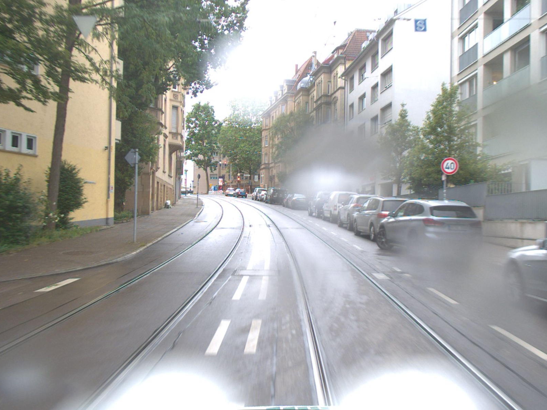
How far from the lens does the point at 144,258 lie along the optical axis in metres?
14.3

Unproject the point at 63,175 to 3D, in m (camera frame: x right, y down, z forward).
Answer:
(-7.91, -1.08, 20.89)

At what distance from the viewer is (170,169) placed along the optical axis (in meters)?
49.8

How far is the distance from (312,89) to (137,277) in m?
71.3

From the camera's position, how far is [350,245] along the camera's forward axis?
60.4ft

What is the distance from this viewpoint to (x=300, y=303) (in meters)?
8.17

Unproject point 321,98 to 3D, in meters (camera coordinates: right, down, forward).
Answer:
(6.05, -12.86, 69.50)

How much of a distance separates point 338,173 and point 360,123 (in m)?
6.31

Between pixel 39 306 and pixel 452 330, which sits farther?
pixel 39 306

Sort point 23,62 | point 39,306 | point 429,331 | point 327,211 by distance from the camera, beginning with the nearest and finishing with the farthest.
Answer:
point 429,331, point 39,306, point 23,62, point 327,211

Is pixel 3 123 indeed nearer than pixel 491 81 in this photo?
Yes

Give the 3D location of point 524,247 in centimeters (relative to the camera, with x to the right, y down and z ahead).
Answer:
(389, 63, 852)

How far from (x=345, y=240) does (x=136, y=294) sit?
1255cm

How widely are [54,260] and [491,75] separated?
2620 cm

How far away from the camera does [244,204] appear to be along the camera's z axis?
5917 cm

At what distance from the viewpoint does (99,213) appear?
25.0 m

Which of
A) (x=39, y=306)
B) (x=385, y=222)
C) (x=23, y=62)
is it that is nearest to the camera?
(x=39, y=306)

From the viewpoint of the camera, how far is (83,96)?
24.0 metres

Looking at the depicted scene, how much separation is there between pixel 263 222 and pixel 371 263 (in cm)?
1781

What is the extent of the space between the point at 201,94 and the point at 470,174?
1742 centimetres

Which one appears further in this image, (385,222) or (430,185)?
(430,185)

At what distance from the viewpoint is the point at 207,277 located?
426 inches

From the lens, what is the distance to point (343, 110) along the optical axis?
64.5m
